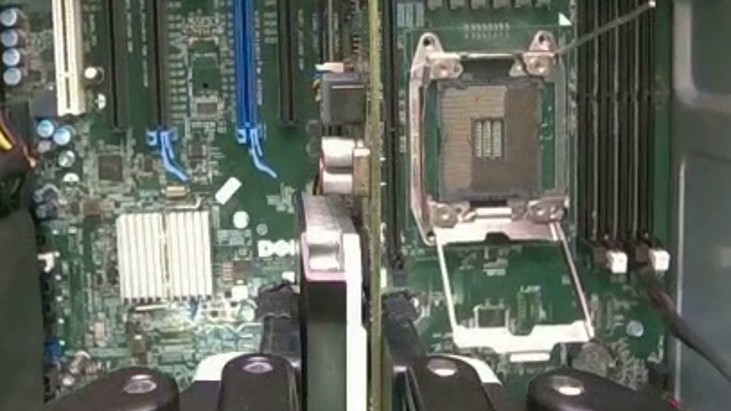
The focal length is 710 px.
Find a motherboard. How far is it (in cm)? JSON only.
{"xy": [185, 56], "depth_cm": 33.6}
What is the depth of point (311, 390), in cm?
13.3
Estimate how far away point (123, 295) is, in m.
0.338
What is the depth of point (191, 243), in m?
0.337
